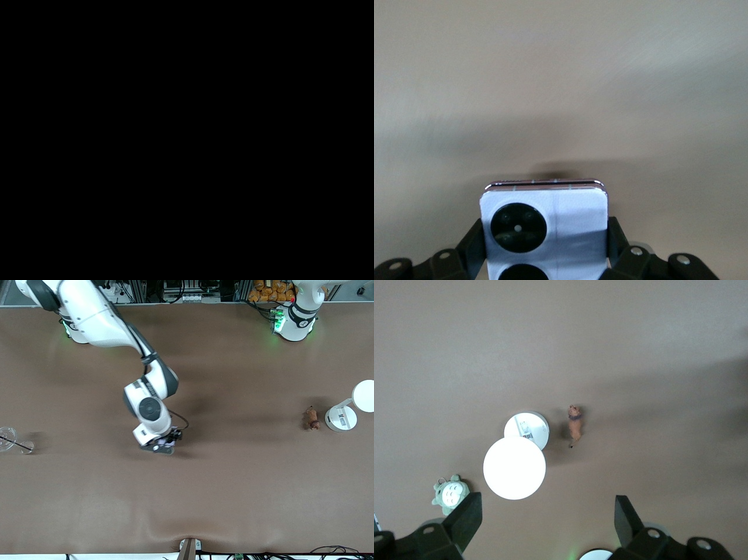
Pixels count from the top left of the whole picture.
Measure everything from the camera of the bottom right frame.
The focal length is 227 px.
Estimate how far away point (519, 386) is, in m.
0.603
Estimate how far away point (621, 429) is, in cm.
62.9
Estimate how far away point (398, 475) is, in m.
0.662
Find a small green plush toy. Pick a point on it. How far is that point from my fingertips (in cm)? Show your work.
Where the fingertips would meet: at (548, 508), depth ≈ 16.4 cm
Small green plush toy: at (449, 493), depth ≈ 61.0 cm
Forward = object depth - fingertip depth = 61.0 - 16.4 = 44.6 cm
Right of the fingertips ≈ -29.7 cm
Down from the fingertips ≈ 13.2 cm
Distance = √(forward² + right² + down²) = √(44.6² + (-29.7)² + 13.2²) = 55.2 cm
